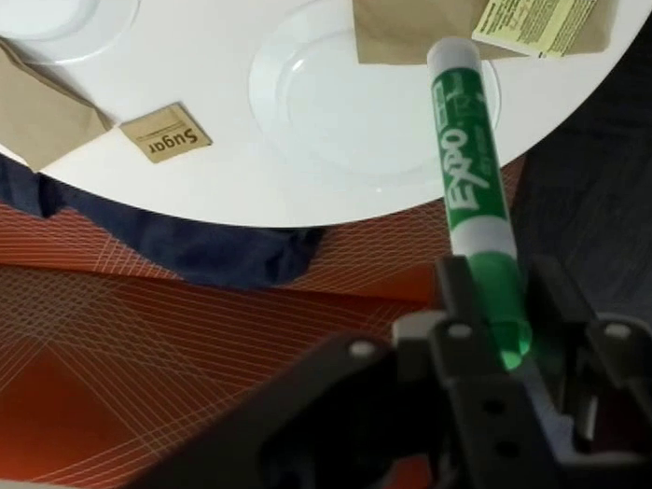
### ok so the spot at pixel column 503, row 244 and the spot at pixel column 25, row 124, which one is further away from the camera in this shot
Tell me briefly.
The spot at pixel column 25, row 124 is further away.

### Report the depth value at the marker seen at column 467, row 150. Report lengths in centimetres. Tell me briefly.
The marker seen at column 467, row 150 sits about 20 centimeters away.

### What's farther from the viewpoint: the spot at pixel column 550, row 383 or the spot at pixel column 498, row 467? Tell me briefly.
The spot at pixel column 550, row 383, I'd say.

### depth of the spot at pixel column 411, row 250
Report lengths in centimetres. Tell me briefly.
106 centimeters from the camera.

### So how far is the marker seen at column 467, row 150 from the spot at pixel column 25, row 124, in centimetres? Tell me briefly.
The distance is about 46 centimeters.

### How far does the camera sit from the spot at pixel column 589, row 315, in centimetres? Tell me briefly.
Depth: 13 centimeters.

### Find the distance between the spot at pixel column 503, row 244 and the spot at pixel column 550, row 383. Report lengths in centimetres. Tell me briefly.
~5 centimeters

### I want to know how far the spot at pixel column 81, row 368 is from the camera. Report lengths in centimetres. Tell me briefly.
About 112 centimeters from the camera.

